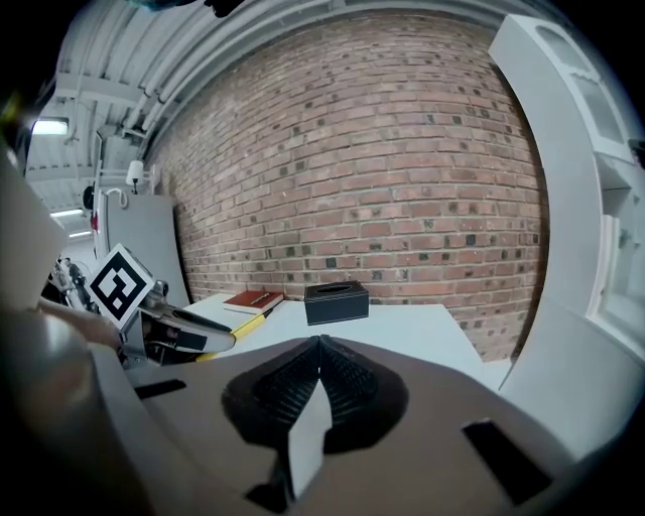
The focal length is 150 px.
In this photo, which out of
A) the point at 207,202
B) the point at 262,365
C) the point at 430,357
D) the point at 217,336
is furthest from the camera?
the point at 207,202

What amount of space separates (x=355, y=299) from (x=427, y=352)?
0.243m

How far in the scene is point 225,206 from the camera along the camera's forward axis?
0.719m

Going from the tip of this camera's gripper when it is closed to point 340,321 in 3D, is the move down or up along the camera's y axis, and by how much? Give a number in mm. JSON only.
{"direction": "down", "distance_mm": 147}

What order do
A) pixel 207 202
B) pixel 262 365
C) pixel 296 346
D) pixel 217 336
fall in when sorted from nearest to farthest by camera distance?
pixel 262 365
pixel 296 346
pixel 217 336
pixel 207 202

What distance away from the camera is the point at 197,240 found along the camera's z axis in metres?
0.858

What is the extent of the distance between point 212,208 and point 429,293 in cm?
116.3

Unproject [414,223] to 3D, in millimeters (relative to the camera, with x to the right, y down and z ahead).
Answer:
(319, -125, 473)

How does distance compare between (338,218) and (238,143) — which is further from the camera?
(238,143)

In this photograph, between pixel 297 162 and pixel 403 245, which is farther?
pixel 297 162

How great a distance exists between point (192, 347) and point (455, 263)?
70.6cm

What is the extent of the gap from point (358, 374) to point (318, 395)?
0.250 metres

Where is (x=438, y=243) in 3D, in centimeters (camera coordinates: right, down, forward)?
(40.7, -5.6, 45.6)

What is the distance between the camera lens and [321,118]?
48.9 centimetres

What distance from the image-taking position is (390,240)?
0.511m

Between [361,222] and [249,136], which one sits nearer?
[361,222]

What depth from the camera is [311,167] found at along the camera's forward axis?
54.5cm

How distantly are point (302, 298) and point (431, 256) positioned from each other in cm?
54.8

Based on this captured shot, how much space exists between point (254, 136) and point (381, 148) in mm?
599

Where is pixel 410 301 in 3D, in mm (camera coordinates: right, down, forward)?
(336, 161, 522)

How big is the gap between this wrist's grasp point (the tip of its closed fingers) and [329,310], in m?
0.365

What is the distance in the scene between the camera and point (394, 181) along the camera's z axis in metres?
0.467

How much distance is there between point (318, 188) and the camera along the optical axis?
0.554 meters

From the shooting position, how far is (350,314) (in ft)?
1.519

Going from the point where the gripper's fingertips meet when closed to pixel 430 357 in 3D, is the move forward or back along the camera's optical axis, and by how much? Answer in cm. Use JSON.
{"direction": "forward", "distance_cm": 15.3}

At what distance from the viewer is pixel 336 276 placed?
0.600 m

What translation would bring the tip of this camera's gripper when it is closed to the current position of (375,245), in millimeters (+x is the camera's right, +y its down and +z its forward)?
(198, -104, 424)
